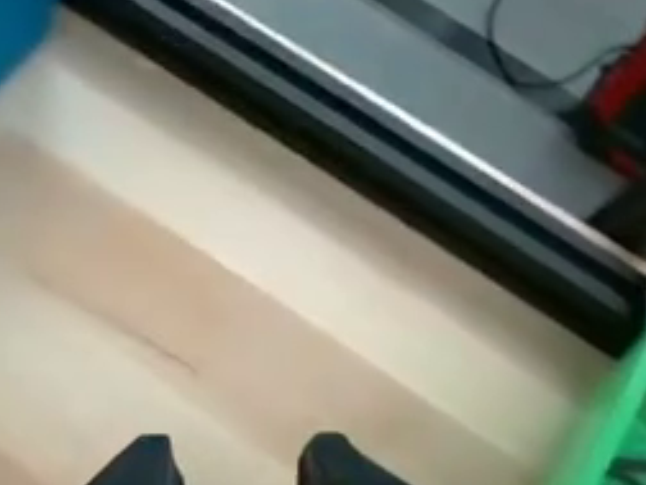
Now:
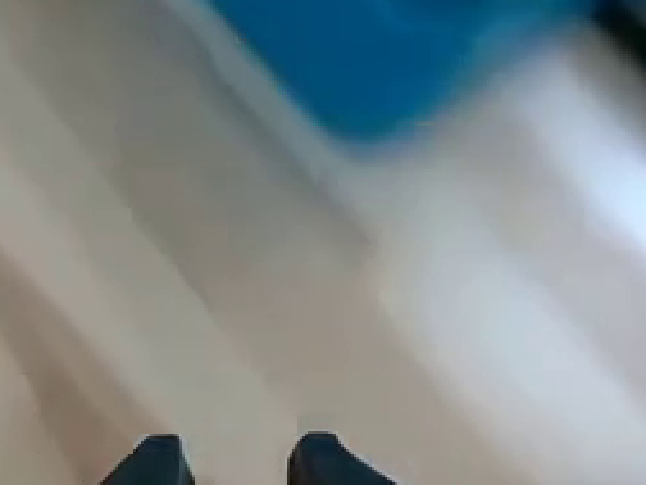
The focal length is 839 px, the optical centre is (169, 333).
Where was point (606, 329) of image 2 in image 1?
[148, 328]
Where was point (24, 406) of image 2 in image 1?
out of view
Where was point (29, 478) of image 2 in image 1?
out of view
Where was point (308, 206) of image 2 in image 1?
out of view
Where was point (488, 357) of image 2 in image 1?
[29, 397]
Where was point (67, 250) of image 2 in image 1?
out of view
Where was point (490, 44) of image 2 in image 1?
out of view
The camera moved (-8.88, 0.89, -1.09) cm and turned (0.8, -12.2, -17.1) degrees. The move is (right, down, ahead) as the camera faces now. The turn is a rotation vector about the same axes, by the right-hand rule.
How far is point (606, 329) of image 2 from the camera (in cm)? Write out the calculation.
Same point in image 1: (148, 328)
Lens distortion: small
With the camera's turn undone = (148, 328) rotated by (-0.8, 12.2, 17.1) degrees = (327, 360)
Shift in x = 327 - 606 = -279 px
Pixels from centre = 327 - 169 = 158 px
Depth = (focal length * move right - pixels from centre * move ahead) / shift = (839 * (-8.88) - 158 * (-1.09)) / (-279) = (-7450.32 - (-172.22)) / (-279) = -7278.1 / (-279) = 26.1 cm
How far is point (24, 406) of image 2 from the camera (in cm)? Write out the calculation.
Same point in image 1: out of view, so can't triangulate
Depth ~ 23.0 cm
